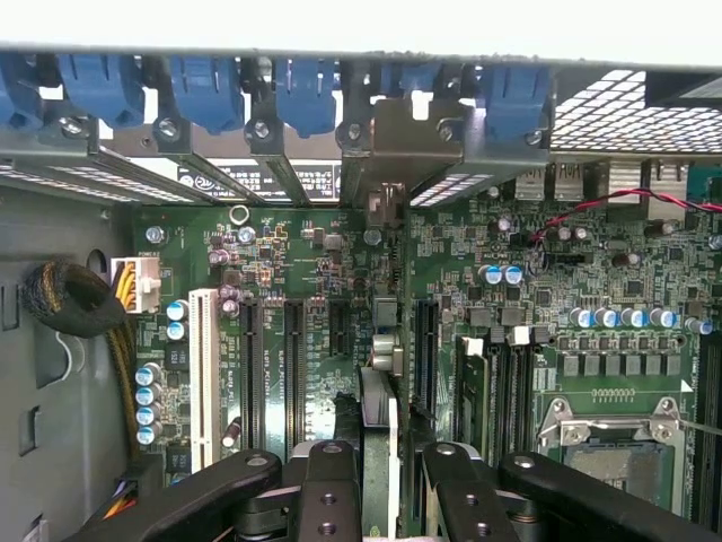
range to the spot at pixel (x=685, y=326) - 22 cm.
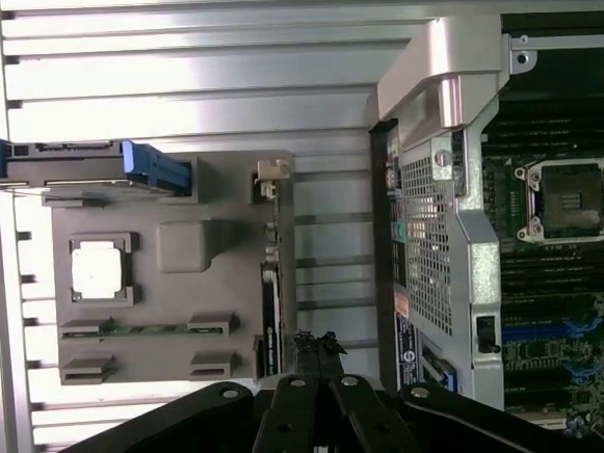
range to the spot at pixel (x=584, y=244) - 37 cm.
